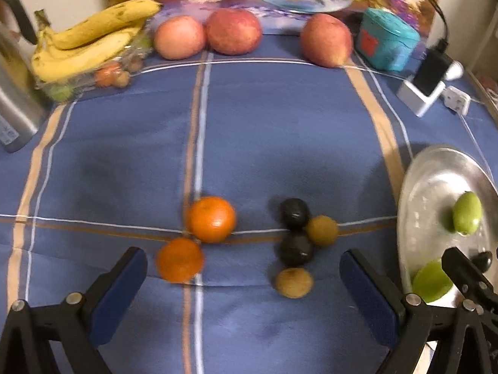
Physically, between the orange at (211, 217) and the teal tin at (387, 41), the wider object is the teal tin.
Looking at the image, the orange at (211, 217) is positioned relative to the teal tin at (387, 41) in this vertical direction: down.
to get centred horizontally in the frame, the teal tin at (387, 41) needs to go left.
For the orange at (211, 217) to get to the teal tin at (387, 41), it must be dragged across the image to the right.
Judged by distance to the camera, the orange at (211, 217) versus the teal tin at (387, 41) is closer.
